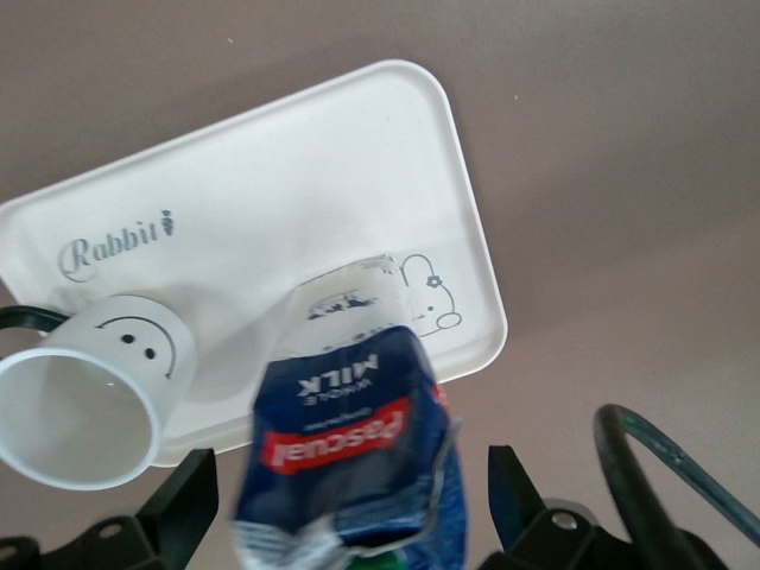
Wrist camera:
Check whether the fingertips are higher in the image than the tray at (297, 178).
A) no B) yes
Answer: A)
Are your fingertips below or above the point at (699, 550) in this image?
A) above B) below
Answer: A)
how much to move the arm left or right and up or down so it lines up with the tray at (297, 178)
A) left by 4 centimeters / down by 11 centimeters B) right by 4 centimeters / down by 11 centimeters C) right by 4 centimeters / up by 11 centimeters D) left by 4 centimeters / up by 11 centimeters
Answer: D)
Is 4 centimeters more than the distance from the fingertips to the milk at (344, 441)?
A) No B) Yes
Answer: B)
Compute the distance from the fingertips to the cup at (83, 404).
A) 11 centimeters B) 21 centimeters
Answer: B)
